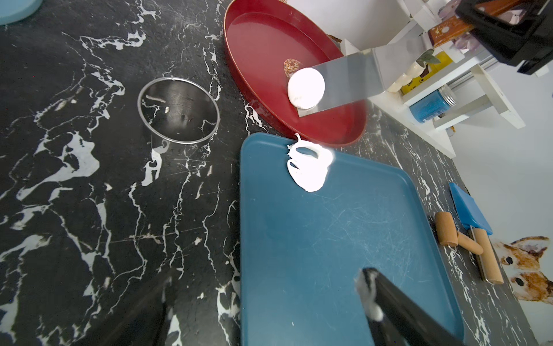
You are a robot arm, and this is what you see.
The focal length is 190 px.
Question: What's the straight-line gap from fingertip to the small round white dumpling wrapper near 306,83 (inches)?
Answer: Approx. 11.4 in.

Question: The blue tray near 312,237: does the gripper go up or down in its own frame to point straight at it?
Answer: Down.

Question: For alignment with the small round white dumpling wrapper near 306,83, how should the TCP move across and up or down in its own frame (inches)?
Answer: 2.3 in right and 2.4 in up.

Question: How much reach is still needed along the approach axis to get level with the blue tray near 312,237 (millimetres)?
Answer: Approx. 116 mm.

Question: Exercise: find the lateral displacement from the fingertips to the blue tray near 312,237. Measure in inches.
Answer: 2.0 in right.

